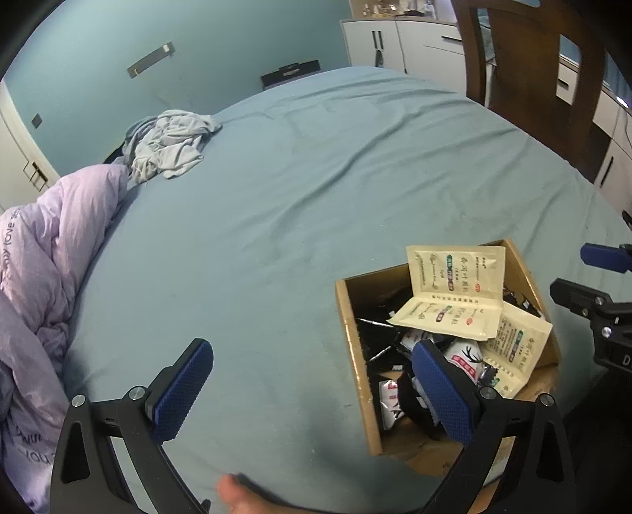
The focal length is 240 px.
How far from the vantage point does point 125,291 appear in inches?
13.22

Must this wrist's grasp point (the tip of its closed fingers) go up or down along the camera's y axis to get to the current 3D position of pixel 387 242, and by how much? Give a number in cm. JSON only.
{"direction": "up", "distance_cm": 6.8}

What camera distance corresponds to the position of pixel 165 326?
27.9 cm

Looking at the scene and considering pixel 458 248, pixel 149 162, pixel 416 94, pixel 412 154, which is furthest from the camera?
pixel 149 162

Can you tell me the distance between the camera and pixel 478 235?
255 mm

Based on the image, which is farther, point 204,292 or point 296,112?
point 296,112

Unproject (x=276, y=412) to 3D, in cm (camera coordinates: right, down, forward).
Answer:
(-3.6, 13.6, 20.4)

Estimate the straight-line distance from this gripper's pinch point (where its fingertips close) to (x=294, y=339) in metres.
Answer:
0.117

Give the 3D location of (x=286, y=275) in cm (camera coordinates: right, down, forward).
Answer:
(-3.1, 0.6, 28.2)

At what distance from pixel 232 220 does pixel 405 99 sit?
0.514 metres

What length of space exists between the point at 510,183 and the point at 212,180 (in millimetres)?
553

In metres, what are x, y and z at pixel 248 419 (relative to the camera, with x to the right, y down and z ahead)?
(-0.064, 0.148, 0.203)

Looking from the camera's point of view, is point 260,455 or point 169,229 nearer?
point 260,455

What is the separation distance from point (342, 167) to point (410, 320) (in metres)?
0.286

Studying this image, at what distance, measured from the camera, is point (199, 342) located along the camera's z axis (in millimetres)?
94

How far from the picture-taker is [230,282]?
0.965 ft

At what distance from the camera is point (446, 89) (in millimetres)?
495

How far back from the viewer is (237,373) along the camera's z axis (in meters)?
0.232

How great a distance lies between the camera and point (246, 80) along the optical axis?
48.62 inches

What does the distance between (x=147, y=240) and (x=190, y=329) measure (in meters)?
0.247

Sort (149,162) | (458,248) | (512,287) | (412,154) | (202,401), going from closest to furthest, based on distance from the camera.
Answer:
(458,248)
(512,287)
(202,401)
(412,154)
(149,162)

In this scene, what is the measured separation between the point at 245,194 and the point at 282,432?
348 millimetres

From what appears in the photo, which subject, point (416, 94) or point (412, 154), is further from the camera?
point (416, 94)

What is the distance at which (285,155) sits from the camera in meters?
0.424

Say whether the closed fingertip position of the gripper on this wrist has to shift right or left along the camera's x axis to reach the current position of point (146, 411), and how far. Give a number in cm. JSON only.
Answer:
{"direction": "left", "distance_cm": 5.2}

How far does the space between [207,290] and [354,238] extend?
198 millimetres

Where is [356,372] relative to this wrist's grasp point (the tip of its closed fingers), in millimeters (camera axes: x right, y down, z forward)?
(27, 31, 15)
